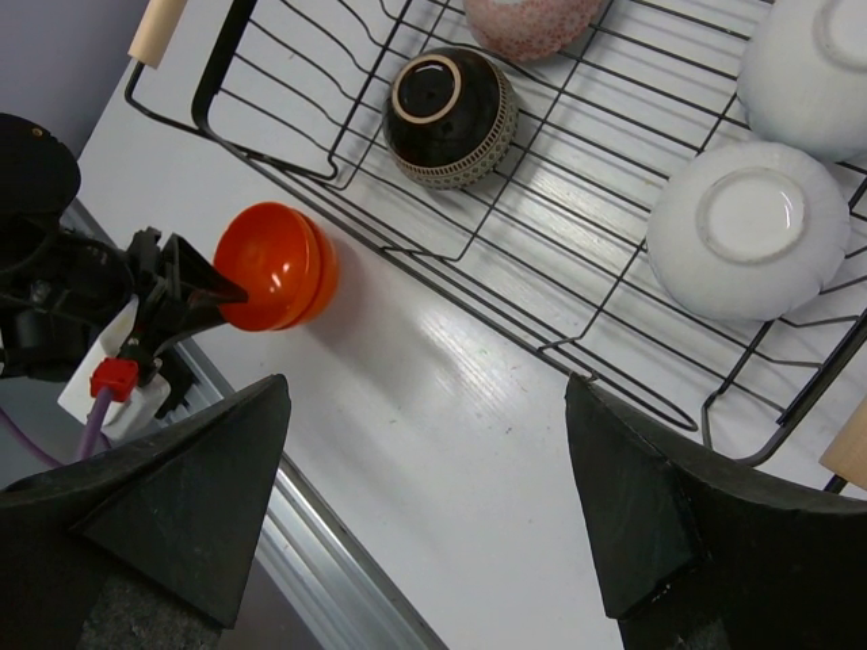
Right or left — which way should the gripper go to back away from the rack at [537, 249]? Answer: left
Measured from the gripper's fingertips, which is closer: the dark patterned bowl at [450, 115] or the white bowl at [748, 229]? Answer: the white bowl
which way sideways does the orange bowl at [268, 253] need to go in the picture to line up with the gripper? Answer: right
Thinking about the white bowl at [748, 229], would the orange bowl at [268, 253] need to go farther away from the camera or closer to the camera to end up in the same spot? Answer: closer
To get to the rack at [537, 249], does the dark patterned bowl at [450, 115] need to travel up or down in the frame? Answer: down
